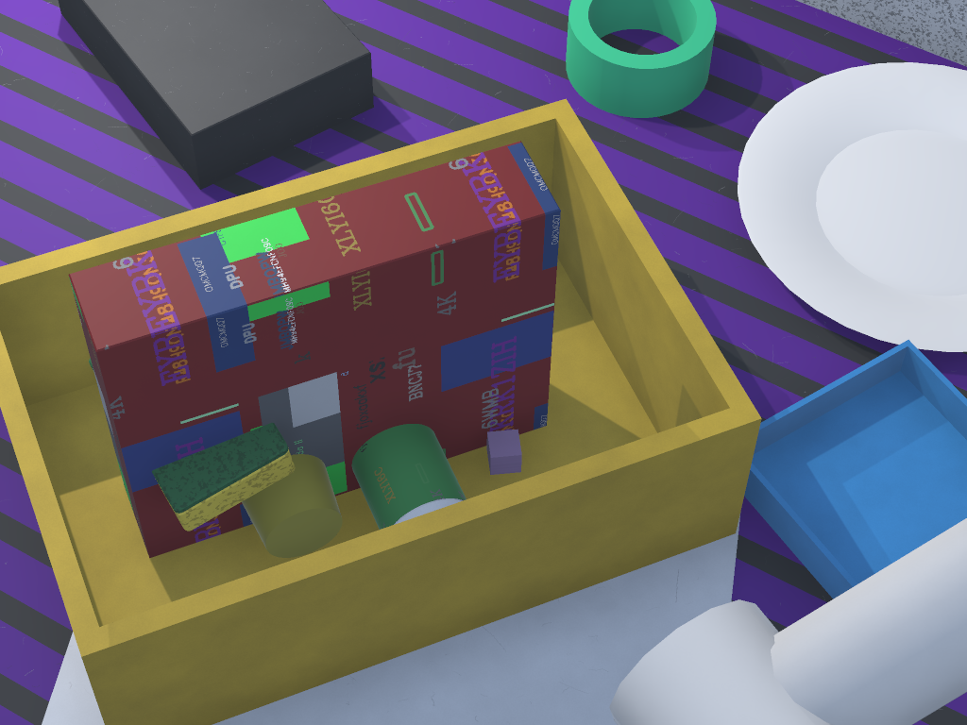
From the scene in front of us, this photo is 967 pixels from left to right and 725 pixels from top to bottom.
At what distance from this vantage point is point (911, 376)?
1.184 meters

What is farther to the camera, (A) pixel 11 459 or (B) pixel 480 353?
(A) pixel 11 459

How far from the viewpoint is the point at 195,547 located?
1110 millimetres

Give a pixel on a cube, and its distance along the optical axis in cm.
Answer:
(504, 451), 113.0 cm

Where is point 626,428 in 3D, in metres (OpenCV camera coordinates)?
(0.088, 0.040, 1.164)

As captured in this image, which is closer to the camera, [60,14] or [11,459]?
[11,459]

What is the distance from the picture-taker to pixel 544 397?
1.138 m

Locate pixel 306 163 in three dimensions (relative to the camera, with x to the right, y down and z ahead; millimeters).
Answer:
(-122, -137, 1297)

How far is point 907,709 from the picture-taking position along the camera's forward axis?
702 millimetres

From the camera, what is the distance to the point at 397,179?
101.2 cm

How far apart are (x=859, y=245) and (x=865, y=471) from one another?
0.179 metres

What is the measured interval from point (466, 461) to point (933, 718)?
31.1 centimetres

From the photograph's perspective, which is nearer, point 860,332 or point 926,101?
point 860,332

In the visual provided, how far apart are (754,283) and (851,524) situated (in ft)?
0.626

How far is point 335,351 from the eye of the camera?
1020 mm

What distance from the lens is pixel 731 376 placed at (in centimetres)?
104.3

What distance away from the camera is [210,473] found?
3.399 ft

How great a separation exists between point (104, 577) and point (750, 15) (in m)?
0.634
